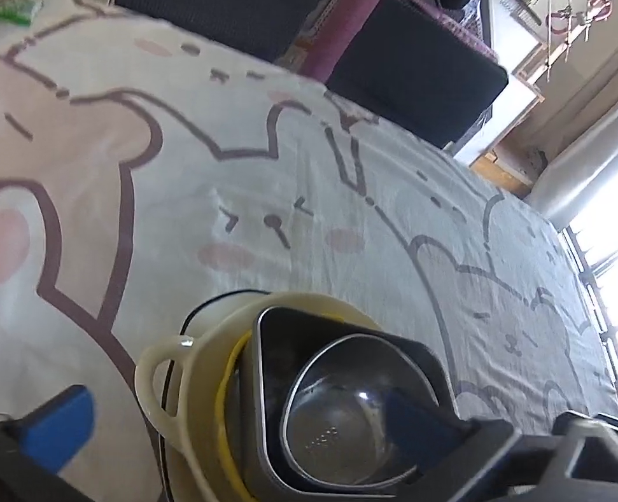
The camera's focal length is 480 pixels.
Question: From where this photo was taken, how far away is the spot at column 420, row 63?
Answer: ~105 cm.

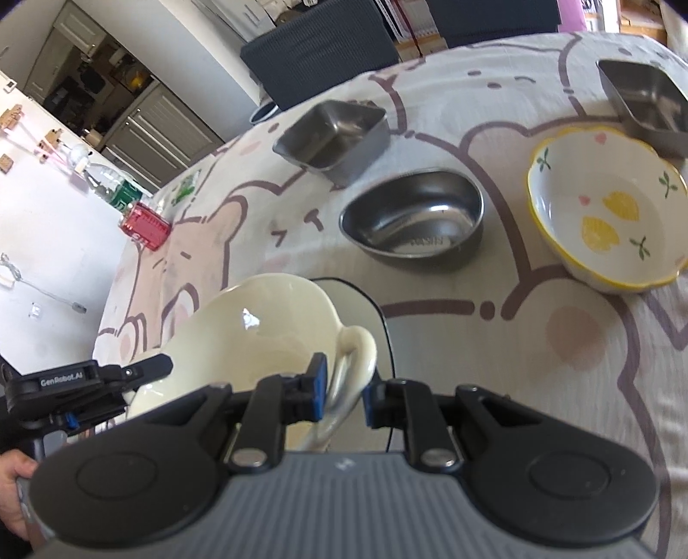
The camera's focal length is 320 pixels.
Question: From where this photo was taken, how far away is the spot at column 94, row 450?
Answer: ~5 cm.

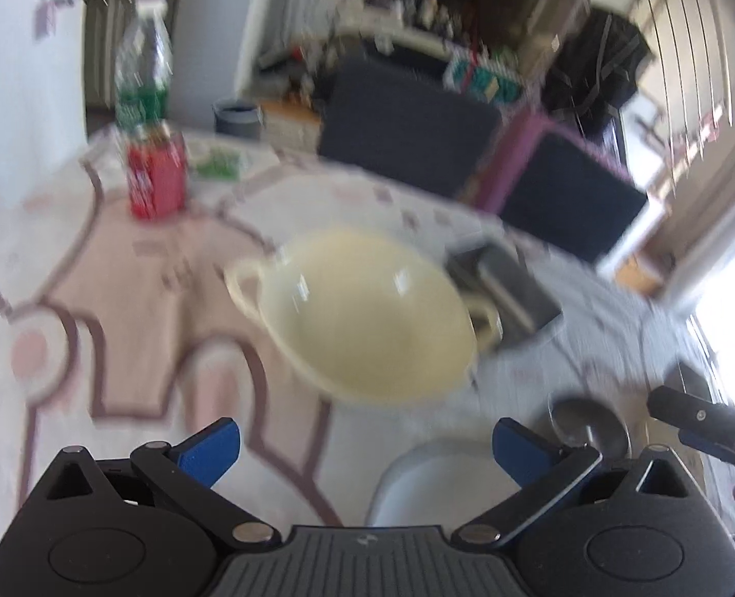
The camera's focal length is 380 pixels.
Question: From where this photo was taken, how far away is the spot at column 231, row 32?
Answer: ~153 cm.

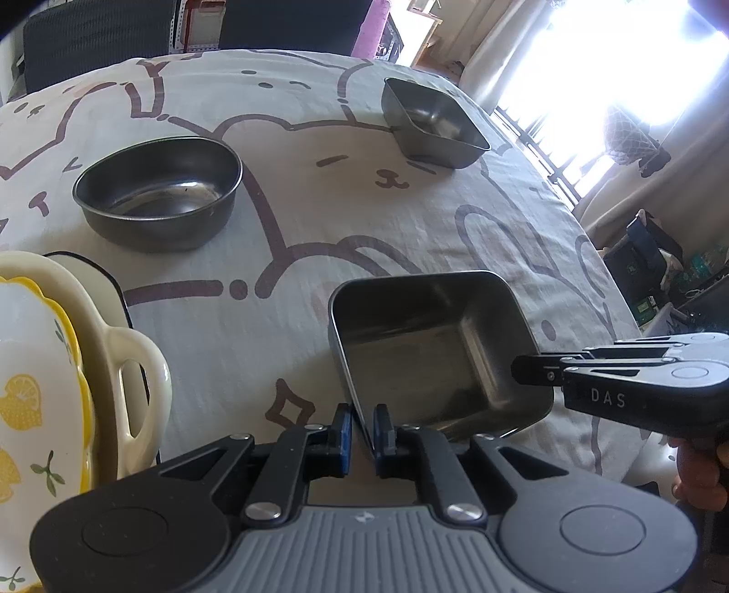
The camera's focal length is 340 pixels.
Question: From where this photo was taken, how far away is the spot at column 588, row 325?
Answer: ~32 cm.

